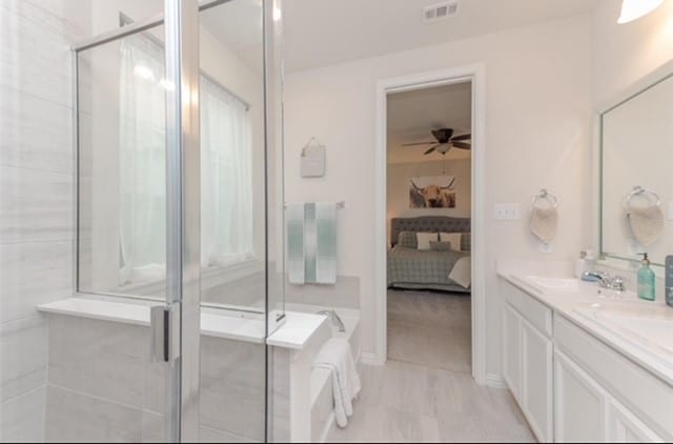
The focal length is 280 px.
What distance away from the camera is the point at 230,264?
105 centimetres

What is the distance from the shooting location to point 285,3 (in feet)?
5.01

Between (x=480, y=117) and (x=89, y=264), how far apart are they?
2.20 m

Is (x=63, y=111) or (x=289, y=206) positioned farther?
(x=289, y=206)

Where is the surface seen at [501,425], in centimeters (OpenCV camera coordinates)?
(67, 83, 112)

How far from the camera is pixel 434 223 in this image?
15.8 feet

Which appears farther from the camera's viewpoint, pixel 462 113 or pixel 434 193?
pixel 434 193

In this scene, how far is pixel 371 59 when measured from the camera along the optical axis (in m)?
2.01

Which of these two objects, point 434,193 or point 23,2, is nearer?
point 23,2

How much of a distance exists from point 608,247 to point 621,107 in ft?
2.34

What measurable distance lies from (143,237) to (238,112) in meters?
0.62

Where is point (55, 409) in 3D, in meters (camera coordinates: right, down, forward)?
(-1.02, 0.68, 1.01)

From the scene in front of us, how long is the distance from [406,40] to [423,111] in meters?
1.20

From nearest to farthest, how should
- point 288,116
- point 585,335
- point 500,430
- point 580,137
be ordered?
point 585,335 → point 500,430 → point 580,137 → point 288,116

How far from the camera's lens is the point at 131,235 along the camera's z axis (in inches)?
44.2

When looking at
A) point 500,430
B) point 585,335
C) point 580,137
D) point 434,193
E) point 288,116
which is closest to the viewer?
point 585,335

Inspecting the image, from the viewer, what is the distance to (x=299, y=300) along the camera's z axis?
216 cm

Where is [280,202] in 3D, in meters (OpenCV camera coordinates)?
(-0.20, -0.07, 0.96)

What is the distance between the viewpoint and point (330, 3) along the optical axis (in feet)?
4.99

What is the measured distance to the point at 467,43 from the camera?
1807mm

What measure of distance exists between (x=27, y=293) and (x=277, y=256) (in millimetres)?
922

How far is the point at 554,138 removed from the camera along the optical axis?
64.7 inches

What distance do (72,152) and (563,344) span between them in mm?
2044
